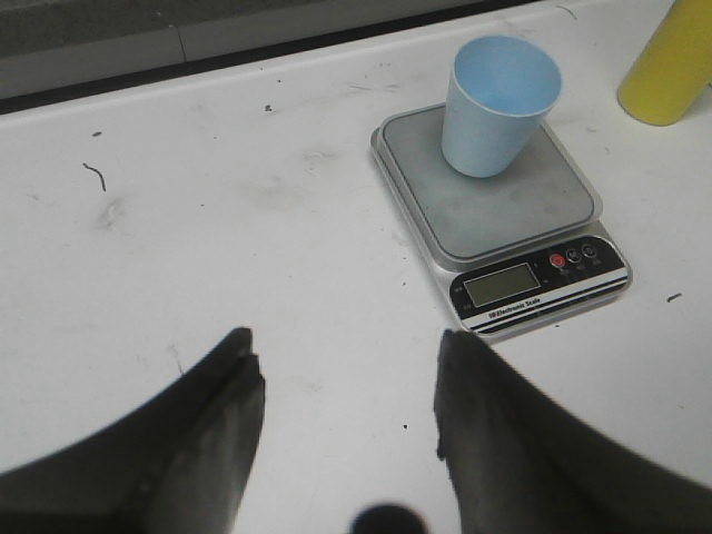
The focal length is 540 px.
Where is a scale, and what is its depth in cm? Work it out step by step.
Pixel: (520, 253)
Edge pixels: (420, 248), (579, 169)
Size in pixels = sqrt((579 - 420)**2 + (248 - 169)**2) = 178 px
True size ~ 14.7 cm
Depth = focal length * true size / size in pixels = 540 * 14.7 / 178 = 44.6 cm
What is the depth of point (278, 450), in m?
0.352
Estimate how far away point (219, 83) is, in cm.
50.8
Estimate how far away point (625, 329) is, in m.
0.414
